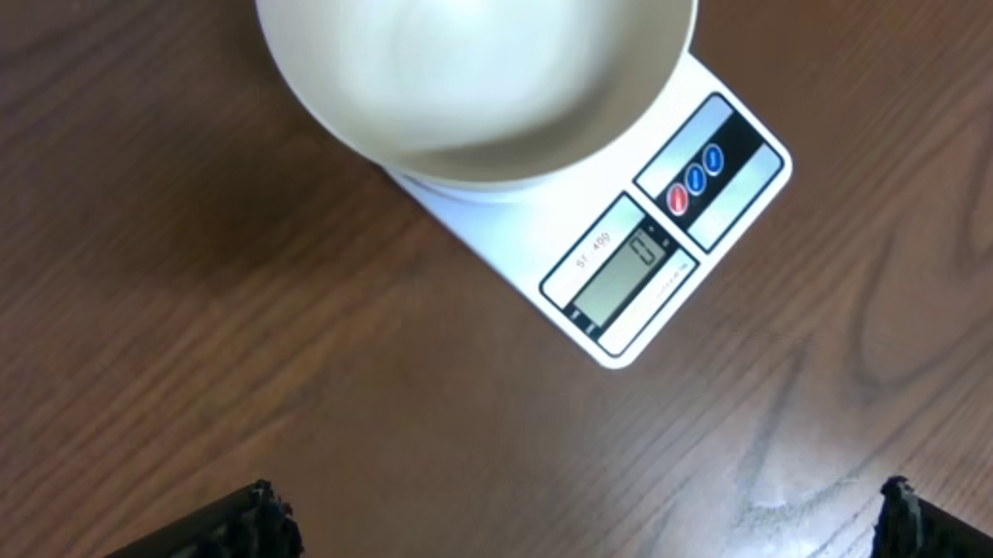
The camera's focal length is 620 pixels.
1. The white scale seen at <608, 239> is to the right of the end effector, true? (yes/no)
yes
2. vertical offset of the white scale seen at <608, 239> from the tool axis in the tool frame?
1.4 in down
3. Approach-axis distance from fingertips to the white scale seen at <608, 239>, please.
9.0 in
